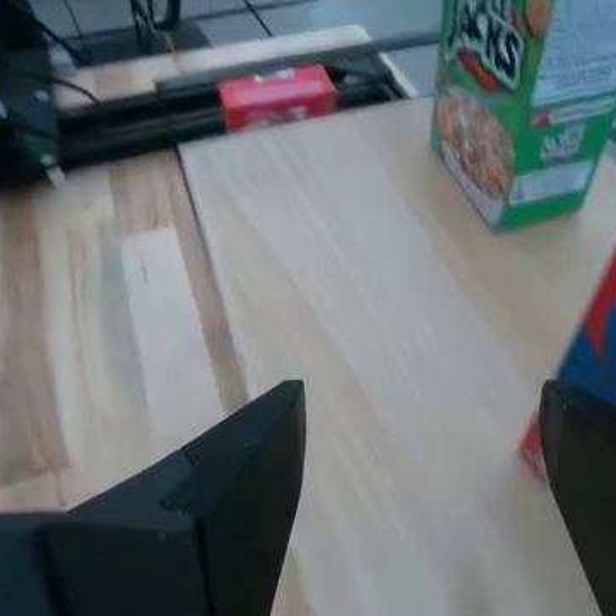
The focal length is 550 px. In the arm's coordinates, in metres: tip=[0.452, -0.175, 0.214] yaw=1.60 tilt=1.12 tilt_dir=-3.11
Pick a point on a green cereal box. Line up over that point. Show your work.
Green cereal box: at (536, 53)
Where the gripper would land: (412, 537)
Offset right in the image: about 0.041 m
Offset up in the image: about 0.120 m
Image right, in the arm's axes = (cos(yaw), sin(yaw)) = (cos(1.60), sin(1.60)) = (-0.029, 1.000)
Image up, in the arm's axes = (-sin(yaw), cos(yaw)) = (-1.000, -0.029)
Move = offset right * image right + offset up * image up = 0.041 * (-0.029, 1.000) + 0.120 * (-1.000, -0.029) = (-0.121, 0.038) m
Goal = tip + move = (0.452, -0.175) + (-0.121, 0.038) = (0.331, -0.137) m
Distance to move = sqrt((-0.121)^2 + 0.038^2) = 0.127 m
Lined up to begin with (within 0.02 m)? 0.127 >= 0.02, so no
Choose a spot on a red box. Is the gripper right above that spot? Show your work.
Red box: at (283, 96)
Where the gripper would land: (412, 537)
Offset right in the image: about -0.071 m
Offset up in the image: about 0.285 m
Image right, in the arm's axes = (cos(yaw), sin(yaw)) = (cos(1.60), sin(1.60)) = (-0.029, 1.000)
Image up, in the arm's axes = (-sin(yaw), cos(yaw)) = (-1.000, -0.029)
Move = offset right * image right + offset up * image up = -0.071 * (-0.029, 1.000) + 0.285 * (-1.000, -0.029) = (-0.283, -0.079) m
Goal = tip + move = (0.452, -0.175) + (-0.283, -0.079) = (0.169, -0.254) m
Distance to move = sqrt((-0.283)^2 + (-0.079)^2) = 0.294 m
Lined up (within 0.02 m)? 0.294 >= 0.02, so no
